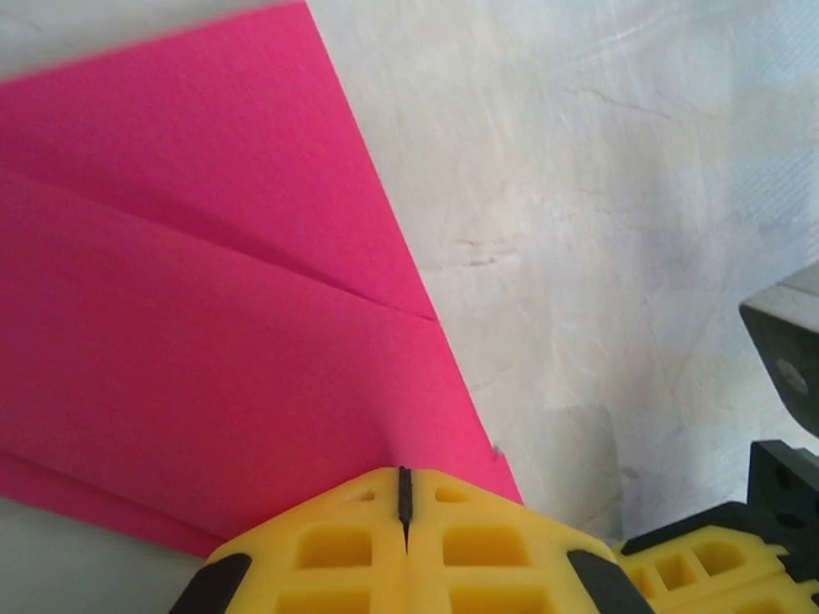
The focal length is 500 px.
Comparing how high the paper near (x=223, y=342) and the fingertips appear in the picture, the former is higher.
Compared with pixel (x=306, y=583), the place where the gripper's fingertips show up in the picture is higher.
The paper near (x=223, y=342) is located 4.5 cm from the end effector's fingertips.
